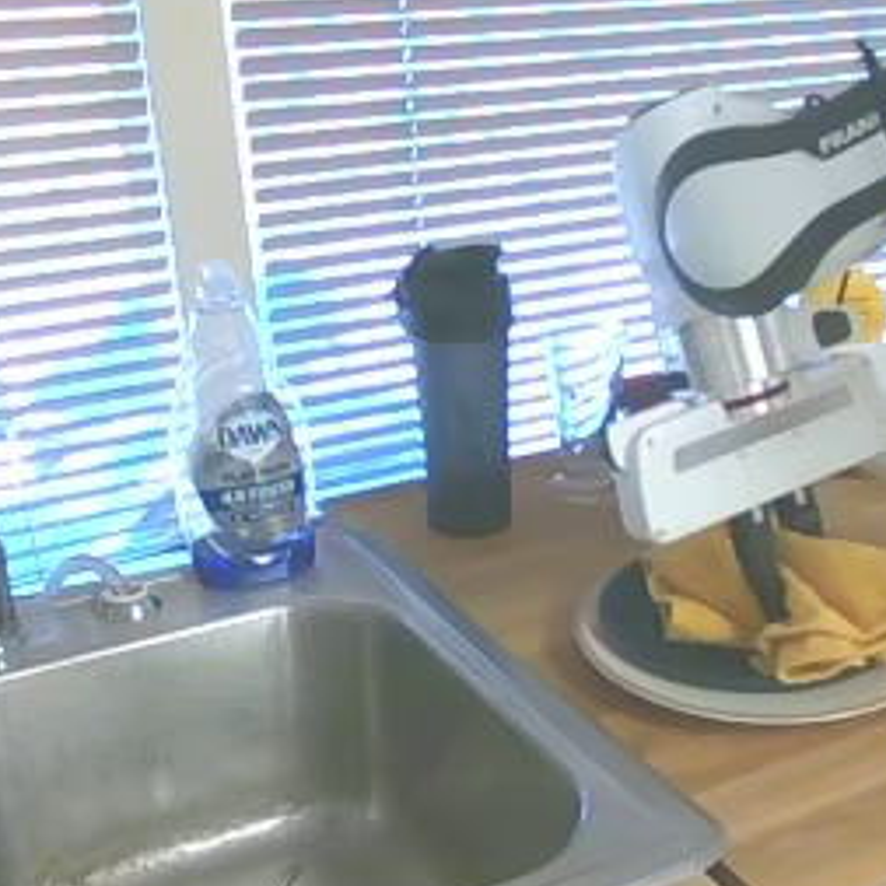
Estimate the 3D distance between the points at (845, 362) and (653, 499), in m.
0.16
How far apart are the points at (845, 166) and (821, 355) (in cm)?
21.5
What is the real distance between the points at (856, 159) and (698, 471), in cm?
24.0
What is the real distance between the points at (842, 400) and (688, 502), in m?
0.13
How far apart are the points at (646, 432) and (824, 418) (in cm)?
13.2
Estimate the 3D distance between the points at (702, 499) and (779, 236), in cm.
20.5
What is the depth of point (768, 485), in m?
0.89
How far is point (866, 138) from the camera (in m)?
0.68
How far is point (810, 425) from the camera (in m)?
0.90
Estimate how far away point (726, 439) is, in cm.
87.9
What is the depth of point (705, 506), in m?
0.87
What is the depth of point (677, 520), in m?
0.87
